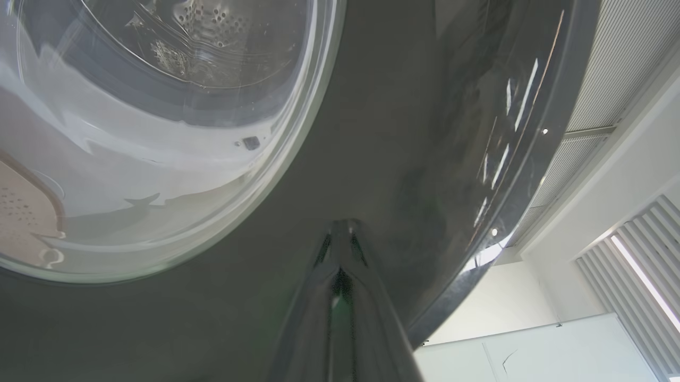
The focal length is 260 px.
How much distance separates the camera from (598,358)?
47.21 inches

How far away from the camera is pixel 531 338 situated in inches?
50.63
